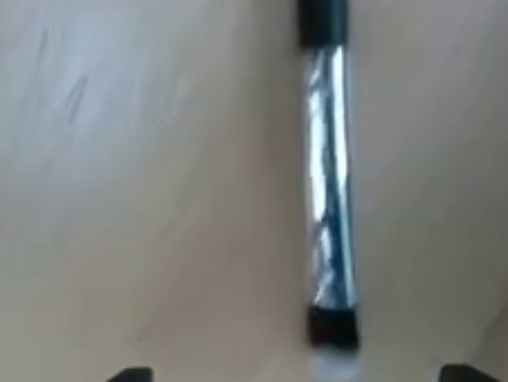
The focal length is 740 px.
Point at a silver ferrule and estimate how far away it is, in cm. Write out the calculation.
Position in the image: (324, 61)
Edge pixels: (324, 48), (334, 308)
Span in the image = √((334 - 324)² + (308 - 48)²) = 260 px
Actual span ≈ 4.2 cm
Depth = focal length × actual span / span in the image = 740 × 4.2 / 260 = 12.0 cm
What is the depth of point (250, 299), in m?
0.127
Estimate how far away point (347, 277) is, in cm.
12.2
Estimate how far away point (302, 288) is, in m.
0.127
